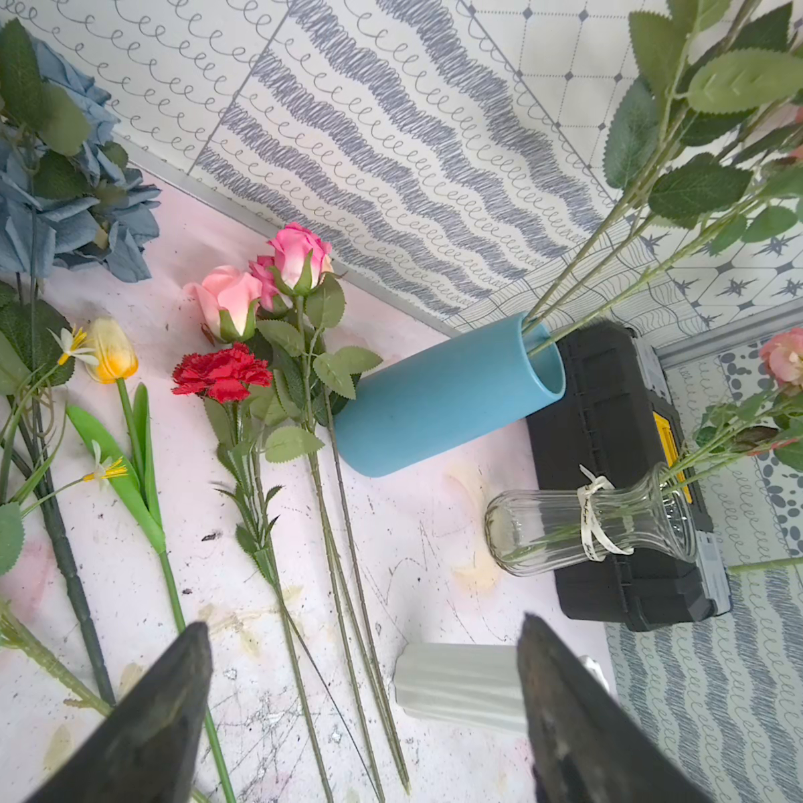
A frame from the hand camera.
(1) To centre the red carnation in view, should the wrist camera pan left or right?
Solution: left
(2) Answer false or true: in the wrist camera view, the gripper is to the left of the red carnation.
Solution: false
